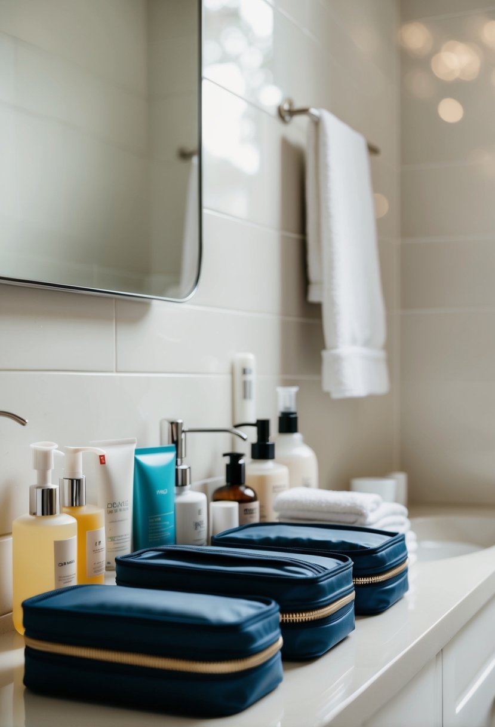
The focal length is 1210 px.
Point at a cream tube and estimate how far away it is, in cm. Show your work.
Position in the image: (116, 495)
Edges: (113, 569), (116, 440)
Apparent size = sqrt((116 - 113)^2 + (569 - 440)^2) = 129 px
Actual size: about 14.2 cm
Distance from the camera = focal length * actual size / apparent size = 1210 * 14.2 / 129 = 133.2 cm
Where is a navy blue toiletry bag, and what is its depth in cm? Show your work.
Position in the image: (153, 648)
Edges: (24, 638), (279, 657)
Apparent size = sqrt((279 - 24)^2 + (657 - 638)^2) = 256 px
Actual size: about 21.8 cm
Distance from the camera = focal length * actual size / apparent size = 1210 * 21.8 / 256 = 103.0 cm
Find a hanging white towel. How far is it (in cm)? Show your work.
Position in the image: (346, 259)
Edges: (330, 113), (359, 394)
Apparent size = sqrt((359 - 330)^2 + (394 - 113)^2) = 282 px
Actual size: about 42.9 cm
Distance from the camera = focal length * actual size / apparent size = 1210 * 42.9 / 282 = 184.1 cm
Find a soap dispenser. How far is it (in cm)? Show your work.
Position in the image: (43, 538)
Edges: (22, 632), (50, 442)
Apparent size = sqrt((50 - 22)^2 + (632 - 442)^2) = 192 px
Actual size: about 19.0 cm
Distance from the camera = focal length * actual size / apparent size = 1210 * 19.0 / 192 = 119.7 cm
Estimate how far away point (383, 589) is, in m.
1.29
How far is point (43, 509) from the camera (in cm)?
119.0
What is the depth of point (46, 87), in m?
1.29
